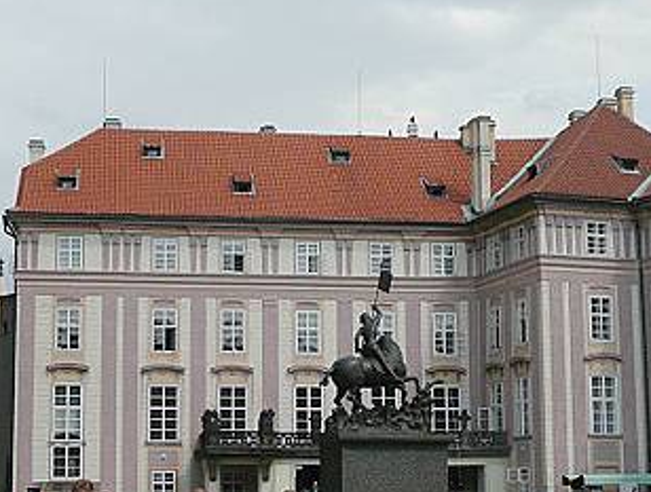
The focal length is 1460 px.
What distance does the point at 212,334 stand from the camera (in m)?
66.3

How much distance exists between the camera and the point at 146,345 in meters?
65.7

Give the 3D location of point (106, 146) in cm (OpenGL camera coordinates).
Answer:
(-1048, 475, -7038)

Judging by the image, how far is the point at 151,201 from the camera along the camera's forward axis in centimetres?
6740

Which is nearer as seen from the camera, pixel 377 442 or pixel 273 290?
pixel 377 442

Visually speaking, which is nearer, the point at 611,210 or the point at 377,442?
the point at 377,442

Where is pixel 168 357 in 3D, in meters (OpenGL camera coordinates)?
(-7.09, -5.04, -65.69)

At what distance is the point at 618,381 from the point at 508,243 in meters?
7.94

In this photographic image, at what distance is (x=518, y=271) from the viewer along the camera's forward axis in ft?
212

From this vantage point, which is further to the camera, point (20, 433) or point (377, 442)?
point (20, 433)

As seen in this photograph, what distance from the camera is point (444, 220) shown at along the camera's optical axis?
69393 millimetres

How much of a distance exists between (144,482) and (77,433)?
367cm

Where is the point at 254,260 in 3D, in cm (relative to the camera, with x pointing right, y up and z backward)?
(-326, -69, -6751)

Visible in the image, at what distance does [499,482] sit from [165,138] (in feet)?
76.5

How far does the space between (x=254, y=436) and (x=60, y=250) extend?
479 inches

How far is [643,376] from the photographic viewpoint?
63402mm

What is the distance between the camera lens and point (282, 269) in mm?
67569

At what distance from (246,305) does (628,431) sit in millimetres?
17972

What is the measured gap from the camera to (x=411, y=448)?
62.2 ft

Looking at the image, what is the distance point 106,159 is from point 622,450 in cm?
2736

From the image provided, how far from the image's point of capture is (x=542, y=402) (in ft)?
205
